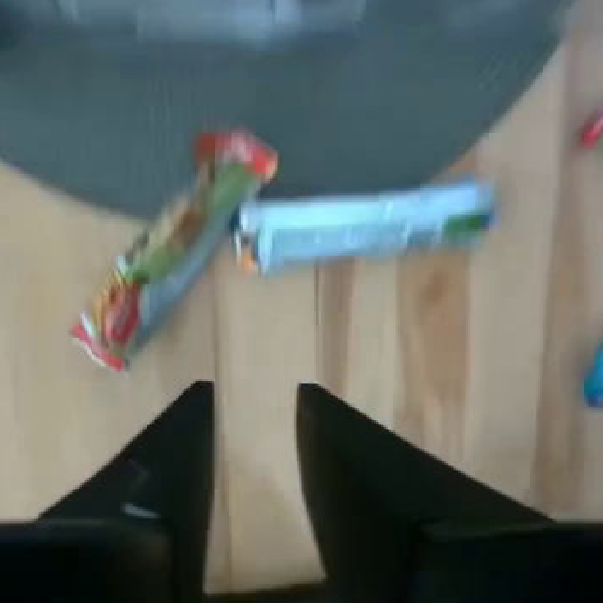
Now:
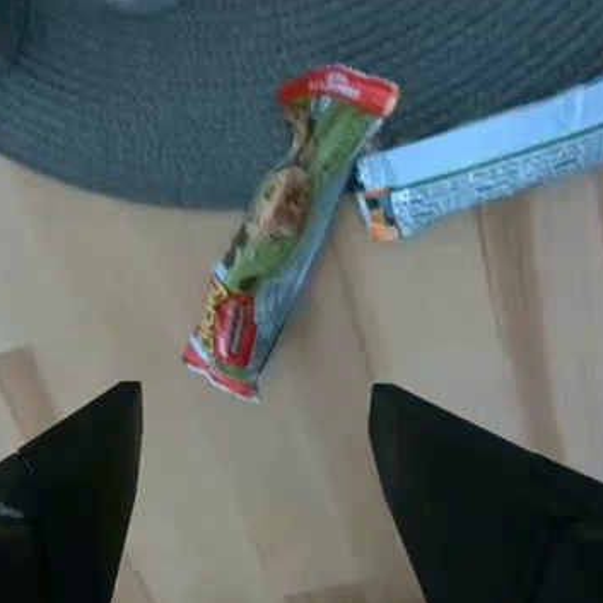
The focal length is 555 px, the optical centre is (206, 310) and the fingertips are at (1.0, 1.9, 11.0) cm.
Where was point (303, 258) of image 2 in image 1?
[185, 271]
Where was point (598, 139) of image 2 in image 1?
[399, 232]
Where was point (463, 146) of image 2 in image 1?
[315, 215]
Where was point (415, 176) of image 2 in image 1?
[279, 229]
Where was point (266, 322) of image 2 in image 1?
[147, 314]
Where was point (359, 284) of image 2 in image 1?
[223, 300]
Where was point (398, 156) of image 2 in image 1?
[270, 212]
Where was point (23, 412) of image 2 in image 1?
out of view
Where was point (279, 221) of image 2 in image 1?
[175, 237]
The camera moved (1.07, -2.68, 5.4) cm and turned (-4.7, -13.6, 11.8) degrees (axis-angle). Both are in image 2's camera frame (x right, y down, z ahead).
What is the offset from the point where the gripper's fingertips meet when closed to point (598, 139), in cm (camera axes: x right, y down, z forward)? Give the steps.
Match in image 1: (399, 232)
Lens distortion: too large to triangulate
Depth by eye ~ 18.8 cm
Right of the camera ~ 13.5 cm
Down from the camera ~ -5.9 cm
From the fingertips = (right, down, depth) - fingertips = (13.5, -5.9, 18.8) - (1.0, 1.9, 11.0) = (12.5, -7.8, 7.8) cm
If I closed now, would that point be between the fingertips? no
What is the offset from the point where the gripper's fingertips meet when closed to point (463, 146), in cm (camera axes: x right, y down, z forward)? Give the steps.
Match in image 1: (315, 215)
Lens distortion: small, but there's too little parallax to triangulate reliably
Depth by eye ~ 19.3 cm
Right of the camera = (x - centre x) * depth / focal length = (463 - 206) * 19.3 / 555 = 8.9 cm
Down from the camera = (y - centre y) * depth / focal length = (146 - 310) * 19.3 / 555 = -5.7 cm
From the fingertips = (right, down, depth) - fingertips = (8.9, -5.7, 19.3) - (1.0, 1.9, 11.0) = (7.9, -7.6, 8.3) cm
If I closed now, would that point be between the fingertips? no
